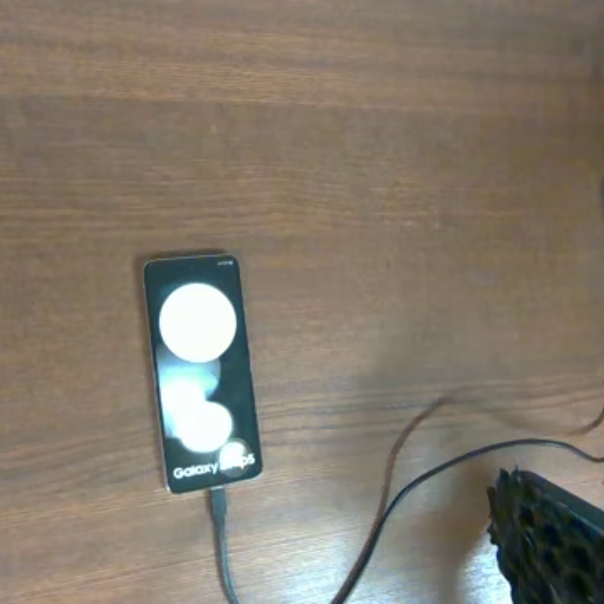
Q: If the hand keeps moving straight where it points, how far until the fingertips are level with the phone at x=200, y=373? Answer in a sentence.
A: The remaining forward travel before the fingers are even with the phone at x=200, y=373 is 26.0 cm.
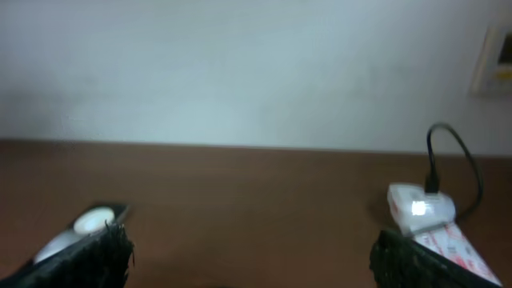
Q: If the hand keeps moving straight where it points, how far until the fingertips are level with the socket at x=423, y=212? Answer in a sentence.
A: The remaining forward travel before the fingers are even with the socket at x=423, y=212 is 19.1 cm.
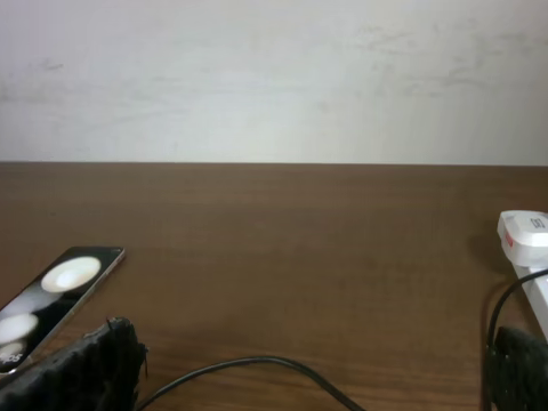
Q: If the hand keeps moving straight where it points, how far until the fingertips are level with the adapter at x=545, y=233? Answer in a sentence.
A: The remaining forward travel before the fingers are even with the adapter at x=545, y=233 is 21.8 cm.
